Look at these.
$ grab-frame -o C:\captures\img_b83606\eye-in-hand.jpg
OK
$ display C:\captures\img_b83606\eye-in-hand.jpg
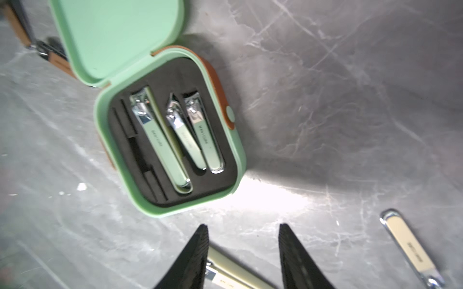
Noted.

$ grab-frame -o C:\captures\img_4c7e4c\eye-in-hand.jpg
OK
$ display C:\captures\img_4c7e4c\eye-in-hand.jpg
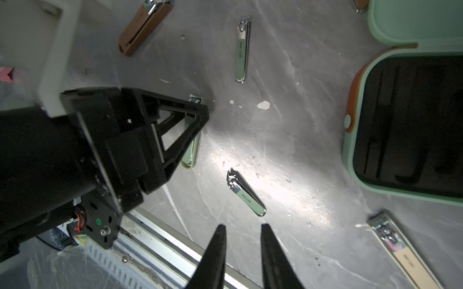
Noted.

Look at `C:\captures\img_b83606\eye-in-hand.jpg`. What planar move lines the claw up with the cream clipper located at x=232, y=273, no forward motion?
0.003 m left, 0.075 m down
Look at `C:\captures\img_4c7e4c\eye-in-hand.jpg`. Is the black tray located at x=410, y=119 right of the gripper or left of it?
Right
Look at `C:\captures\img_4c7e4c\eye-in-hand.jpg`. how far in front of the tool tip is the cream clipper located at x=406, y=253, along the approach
0.031 m
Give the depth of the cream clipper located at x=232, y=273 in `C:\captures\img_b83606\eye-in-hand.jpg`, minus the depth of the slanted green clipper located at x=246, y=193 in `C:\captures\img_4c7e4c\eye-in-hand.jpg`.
-0.041 m
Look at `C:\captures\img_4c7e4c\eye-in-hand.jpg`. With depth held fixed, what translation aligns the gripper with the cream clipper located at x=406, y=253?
0.158 m right, 0.066 m down
